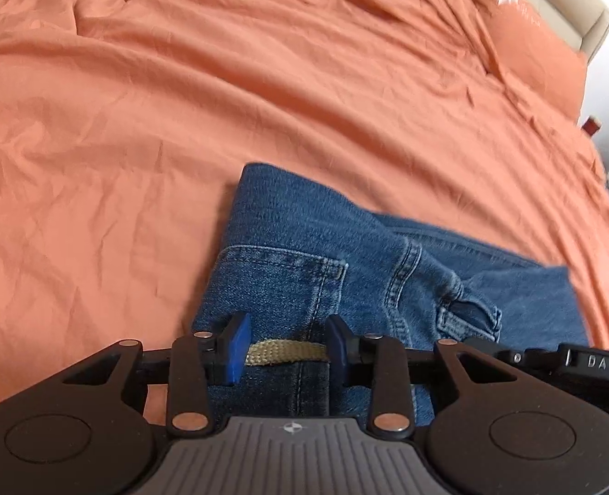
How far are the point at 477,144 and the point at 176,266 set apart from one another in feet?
1.463

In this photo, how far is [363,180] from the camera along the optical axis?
28.2 cm

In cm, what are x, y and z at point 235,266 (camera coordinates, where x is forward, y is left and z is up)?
(15.6, 3.2, -0.9)

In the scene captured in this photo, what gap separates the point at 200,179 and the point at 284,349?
0.133 metres

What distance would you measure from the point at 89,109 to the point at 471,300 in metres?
0.297

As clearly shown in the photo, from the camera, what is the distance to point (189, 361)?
8.4 centimetres

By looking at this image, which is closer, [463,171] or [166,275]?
[166,275]

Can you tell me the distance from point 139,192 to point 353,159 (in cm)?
17.8

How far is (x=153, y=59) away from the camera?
9.17 inches

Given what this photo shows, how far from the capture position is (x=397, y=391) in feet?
0.237

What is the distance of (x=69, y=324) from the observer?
0.149 metres

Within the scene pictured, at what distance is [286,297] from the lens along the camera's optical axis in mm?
152

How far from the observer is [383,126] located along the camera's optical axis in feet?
1.067

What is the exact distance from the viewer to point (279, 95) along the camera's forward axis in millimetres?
290

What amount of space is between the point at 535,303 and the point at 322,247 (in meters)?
0.300

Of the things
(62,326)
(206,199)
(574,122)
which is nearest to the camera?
(62,326)

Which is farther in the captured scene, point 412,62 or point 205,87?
point 412,62

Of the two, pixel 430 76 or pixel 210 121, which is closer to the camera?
pixel 210 121

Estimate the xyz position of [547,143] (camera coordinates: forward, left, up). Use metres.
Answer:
(0.614, -0.561, 0.234)

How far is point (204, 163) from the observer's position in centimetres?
22.5

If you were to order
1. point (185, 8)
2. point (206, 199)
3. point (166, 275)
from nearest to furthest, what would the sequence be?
point (166, 275) < point (206, 199) < point (185, 8)

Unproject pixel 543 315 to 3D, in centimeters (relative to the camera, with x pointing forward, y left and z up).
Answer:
(31.3, -27.1, -7.9)

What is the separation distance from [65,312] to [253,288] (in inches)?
4.24
